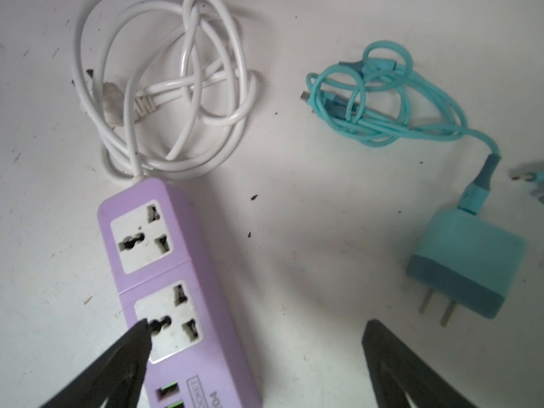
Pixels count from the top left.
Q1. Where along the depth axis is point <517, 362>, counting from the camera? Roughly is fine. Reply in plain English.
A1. I'd say 6 in.

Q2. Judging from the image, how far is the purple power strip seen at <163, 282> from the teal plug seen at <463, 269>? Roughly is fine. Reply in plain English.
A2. Looks like 7 in.

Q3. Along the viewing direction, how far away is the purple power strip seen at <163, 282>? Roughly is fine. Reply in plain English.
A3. It's 5 in away.

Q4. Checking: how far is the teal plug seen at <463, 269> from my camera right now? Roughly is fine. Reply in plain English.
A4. It's 5 in away.

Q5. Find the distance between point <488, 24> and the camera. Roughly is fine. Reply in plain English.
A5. Roughly 8 in.

